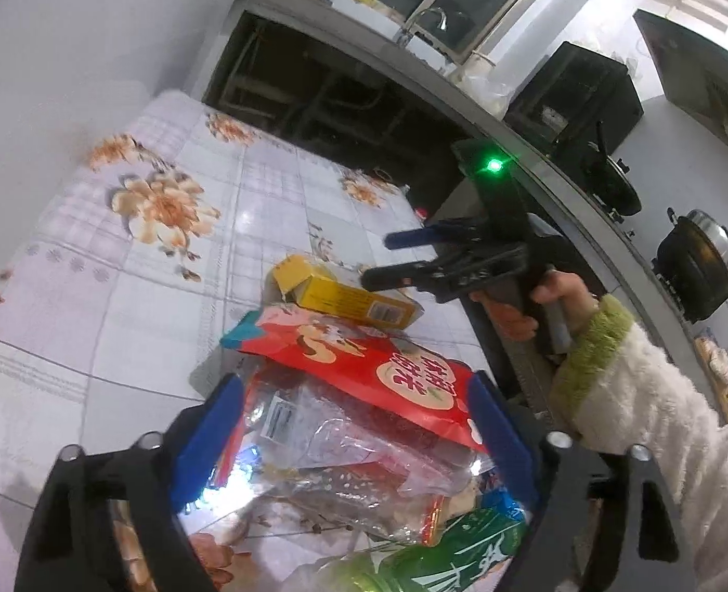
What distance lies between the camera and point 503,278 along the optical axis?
0.686 feet

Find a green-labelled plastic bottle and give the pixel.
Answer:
[407,581]

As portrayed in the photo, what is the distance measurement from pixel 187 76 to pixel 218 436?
3.331 ft

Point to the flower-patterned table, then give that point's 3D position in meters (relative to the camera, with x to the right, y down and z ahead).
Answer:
[147,253], at (-0.193, -0.038, 0.236)

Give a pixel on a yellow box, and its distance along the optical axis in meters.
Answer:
(350, 297), 0.275 meters

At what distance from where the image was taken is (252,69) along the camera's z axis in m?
1.096

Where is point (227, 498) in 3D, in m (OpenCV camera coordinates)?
(-0.086, 0.130, 0.161)

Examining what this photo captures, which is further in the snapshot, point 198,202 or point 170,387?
point 198,202

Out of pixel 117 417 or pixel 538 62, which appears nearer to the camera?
pixel 117 417

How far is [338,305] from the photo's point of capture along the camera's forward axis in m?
0.274

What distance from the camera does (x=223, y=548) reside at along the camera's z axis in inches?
5.38

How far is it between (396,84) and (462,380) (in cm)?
120.7

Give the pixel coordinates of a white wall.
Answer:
(43, 91)

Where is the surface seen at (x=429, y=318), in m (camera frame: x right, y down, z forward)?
(0.091, 0.031, 0.433)

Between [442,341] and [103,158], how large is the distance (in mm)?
483

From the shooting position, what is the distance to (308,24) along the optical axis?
0.689 meters

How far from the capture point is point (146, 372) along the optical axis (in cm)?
18.0

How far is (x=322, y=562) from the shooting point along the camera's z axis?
0.534 feet

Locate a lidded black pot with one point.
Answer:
(698, 263)

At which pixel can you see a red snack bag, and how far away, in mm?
[381, 373], 191 mm

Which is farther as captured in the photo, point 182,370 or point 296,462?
point 182,370

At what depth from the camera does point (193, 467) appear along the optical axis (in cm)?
6.5

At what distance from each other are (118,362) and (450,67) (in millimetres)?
1796
